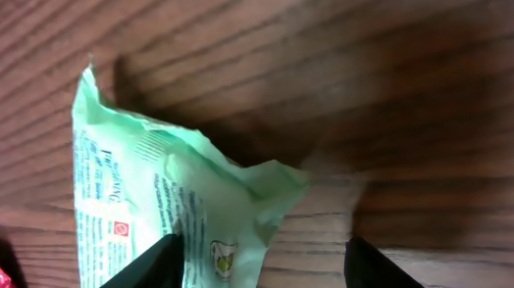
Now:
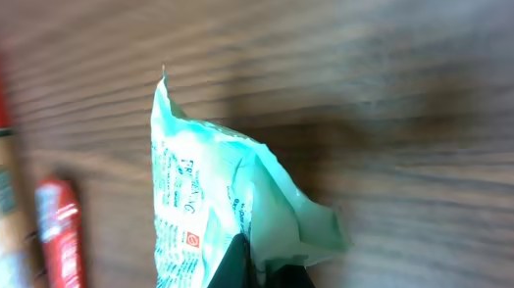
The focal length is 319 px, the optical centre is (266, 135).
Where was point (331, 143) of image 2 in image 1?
[256, 157]
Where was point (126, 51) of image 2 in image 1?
[10, 85]
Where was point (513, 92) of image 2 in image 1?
[455, 60]
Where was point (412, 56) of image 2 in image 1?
[325, 35]
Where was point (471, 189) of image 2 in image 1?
[428, 187]
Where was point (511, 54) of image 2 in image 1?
[443, 11]
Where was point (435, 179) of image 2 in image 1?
[383, 182]
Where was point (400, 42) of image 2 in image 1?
[308, 20]
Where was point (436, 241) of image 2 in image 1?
[400, 254]
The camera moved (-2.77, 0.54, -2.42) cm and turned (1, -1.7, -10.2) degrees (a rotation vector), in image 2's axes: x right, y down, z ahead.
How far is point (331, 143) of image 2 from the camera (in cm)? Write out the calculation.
In image 1: (256, 157)
Lens distortion: small
With the camera's turn undone = (256, 157) rotated by (-1, 1.7, 10.2) degrees = (261, 161)
Parallax in x = 261 - 331 = -70 px
Pixels from centre = 261 - 266 = -5 px
Depth = (focal length × move right - pixels from centre × move ahead) / parallax = (319 × (-2.77) - (-5) × (-2.42)) / (-70) = (-883.63 - 12.1) / (-70) = -895.73 / (-70) = 12.8 cm
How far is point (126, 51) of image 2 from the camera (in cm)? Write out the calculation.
In image 1: (10, 85)
Lens distortion: small
With the camera's turn undone = (10, 85) rotated by (-1, 1.7, 10.2) degrees = (38, 49)
Parallax in x = 38 - 126 = -88 px
Pixels from centre = 38 - 266 = -228 px
Depth = (focal length × move right - pixels from centre × move ahead) / parallax = (319 × (-2.77) - (-228) × (-2.42)) / (-88) = (-883.63 - 551.76) / (-88) = -1435.39 / (-88) = 16.3 cm
